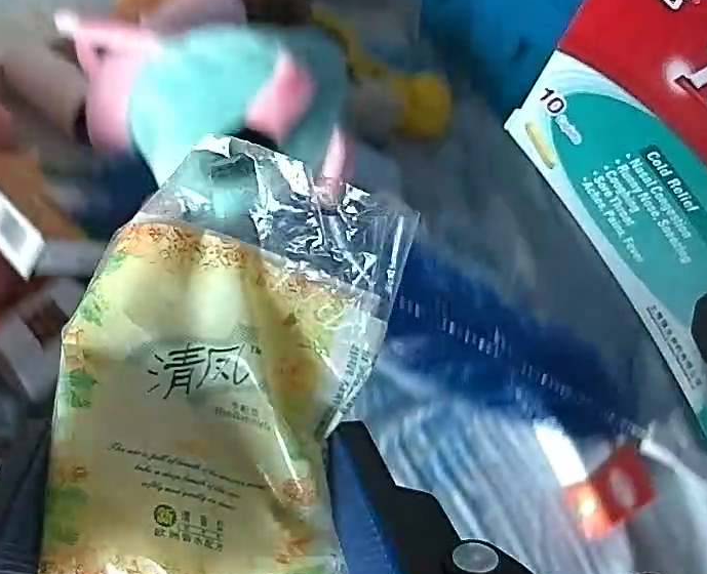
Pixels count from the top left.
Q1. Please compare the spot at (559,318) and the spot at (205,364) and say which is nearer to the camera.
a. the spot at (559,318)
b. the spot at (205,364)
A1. b.

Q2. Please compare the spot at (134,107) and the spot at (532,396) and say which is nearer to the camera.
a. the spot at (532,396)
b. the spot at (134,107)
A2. b.

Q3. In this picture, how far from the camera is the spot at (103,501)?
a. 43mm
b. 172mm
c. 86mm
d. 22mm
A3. c.

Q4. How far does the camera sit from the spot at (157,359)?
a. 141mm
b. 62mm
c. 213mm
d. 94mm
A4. d.

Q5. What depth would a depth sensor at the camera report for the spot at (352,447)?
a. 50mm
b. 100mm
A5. b.

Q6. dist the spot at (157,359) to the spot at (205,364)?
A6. 8mm.

